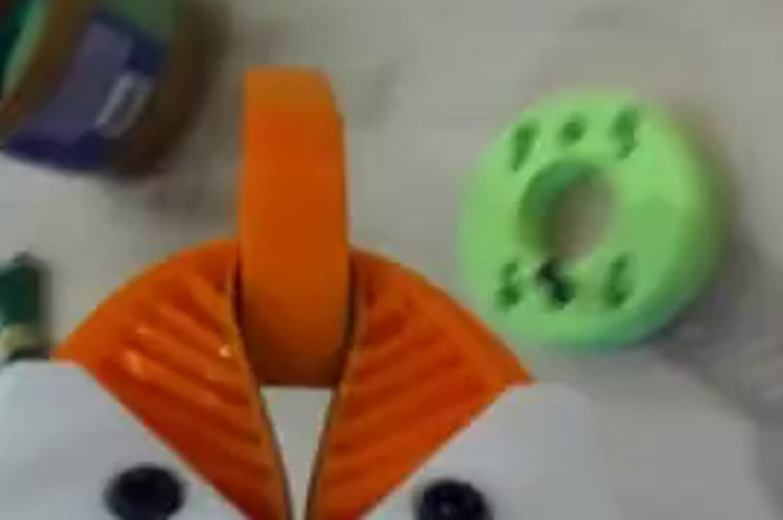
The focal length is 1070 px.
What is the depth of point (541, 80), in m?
0.393
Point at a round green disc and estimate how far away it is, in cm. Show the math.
Position in the image: (594, 299)
Endpoints: (463, 220), (720, 220)
Apparent size = 720 − 463 = 257 px
Real size ≈ 8.6 cm
Distance = focal length × real size / apparent size = 1070 × 8.6 / 257 = 35.8 cm
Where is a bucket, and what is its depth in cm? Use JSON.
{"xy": [106, 62], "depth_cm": 50.8}
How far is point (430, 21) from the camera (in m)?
0.442
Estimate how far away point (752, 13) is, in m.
0.343
